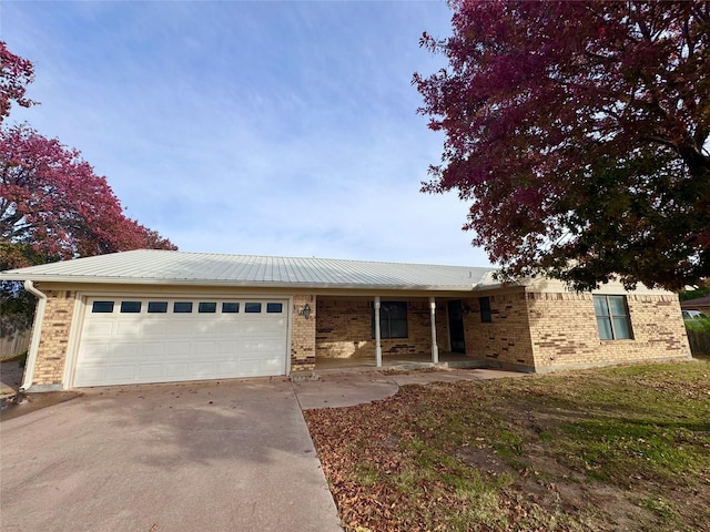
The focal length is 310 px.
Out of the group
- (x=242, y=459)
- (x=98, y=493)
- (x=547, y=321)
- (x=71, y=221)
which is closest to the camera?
(x=98, y=493)

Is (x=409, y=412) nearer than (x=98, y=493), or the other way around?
(x=98, y=493)

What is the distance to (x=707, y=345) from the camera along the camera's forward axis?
13.9m

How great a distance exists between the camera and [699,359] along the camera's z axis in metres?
12.0

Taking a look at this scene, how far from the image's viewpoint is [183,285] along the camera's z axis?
8.12 m

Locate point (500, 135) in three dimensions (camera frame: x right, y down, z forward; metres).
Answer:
(2.18, -1.94, 4.62)

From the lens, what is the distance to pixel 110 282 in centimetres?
752

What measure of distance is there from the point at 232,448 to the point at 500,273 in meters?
5.80

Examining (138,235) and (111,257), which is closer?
(111,257)

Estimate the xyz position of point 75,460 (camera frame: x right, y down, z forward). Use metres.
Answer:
(-3.52, 2.46, 3.91)

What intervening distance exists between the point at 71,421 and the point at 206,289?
3863 mm

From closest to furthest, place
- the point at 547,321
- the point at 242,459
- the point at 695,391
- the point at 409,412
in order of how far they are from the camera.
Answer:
the point at 242,459 < the point at 409,412 < the point at 695,391 < the point at 547,321

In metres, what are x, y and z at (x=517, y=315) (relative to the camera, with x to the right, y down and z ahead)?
(5.23, 1.59, 9.97)

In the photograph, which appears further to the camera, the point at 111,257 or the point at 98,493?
the point at 111,257

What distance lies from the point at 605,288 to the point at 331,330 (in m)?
10.2

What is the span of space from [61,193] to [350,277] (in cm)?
1507

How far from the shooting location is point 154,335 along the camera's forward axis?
809 centimetres

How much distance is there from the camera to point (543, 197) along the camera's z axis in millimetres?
4543

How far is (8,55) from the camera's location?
9.54 meters

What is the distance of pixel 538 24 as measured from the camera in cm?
369

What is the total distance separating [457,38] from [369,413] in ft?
21.0

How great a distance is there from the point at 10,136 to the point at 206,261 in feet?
37.9

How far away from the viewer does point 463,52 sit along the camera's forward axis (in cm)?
470
